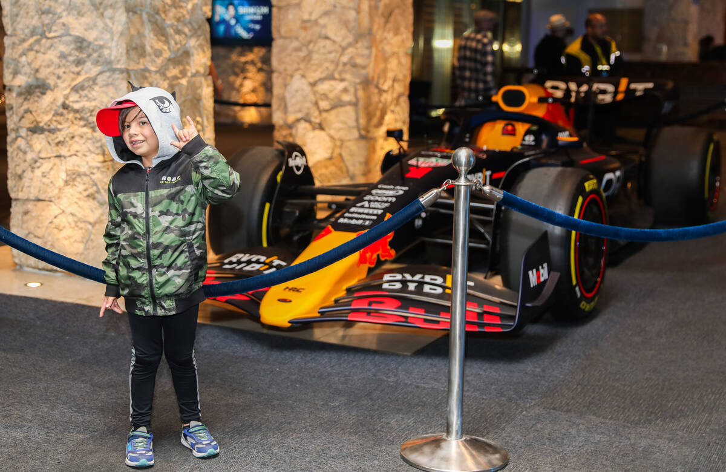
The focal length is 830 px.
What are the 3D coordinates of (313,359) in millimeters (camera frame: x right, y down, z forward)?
(-229, 572, 3838)

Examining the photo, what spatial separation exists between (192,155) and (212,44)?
551 inches

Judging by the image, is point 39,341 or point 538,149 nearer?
point 39,341

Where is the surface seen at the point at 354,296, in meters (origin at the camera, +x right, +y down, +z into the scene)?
(-0.04, 0.27, 3.71)

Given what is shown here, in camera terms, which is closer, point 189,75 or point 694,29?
point 189,75

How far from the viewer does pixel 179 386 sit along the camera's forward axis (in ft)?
9.54

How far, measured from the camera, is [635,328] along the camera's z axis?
4379 millimetres

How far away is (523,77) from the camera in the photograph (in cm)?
1374

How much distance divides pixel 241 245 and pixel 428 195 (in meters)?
2.18

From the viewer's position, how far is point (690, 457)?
2873 mm

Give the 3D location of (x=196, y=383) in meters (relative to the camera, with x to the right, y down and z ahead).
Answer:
(-0.59, 0.53, 2.94)

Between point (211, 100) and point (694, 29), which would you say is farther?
point (694, 29)

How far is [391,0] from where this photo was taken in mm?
7895

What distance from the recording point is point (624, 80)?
6961mm

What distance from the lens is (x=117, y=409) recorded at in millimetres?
3221

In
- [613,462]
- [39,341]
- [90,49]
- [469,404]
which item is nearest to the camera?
[613,462]

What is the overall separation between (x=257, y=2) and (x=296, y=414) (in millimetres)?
13860

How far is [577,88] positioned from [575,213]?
10.0ft

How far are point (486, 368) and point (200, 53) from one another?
2.93 m

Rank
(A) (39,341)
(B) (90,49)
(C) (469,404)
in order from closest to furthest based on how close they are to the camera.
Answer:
(C) (469,404), (A) (39,341), (B) (90,49)

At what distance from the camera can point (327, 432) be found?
304cm

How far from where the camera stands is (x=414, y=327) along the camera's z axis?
3473 millimetres

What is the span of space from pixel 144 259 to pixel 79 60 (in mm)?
2660
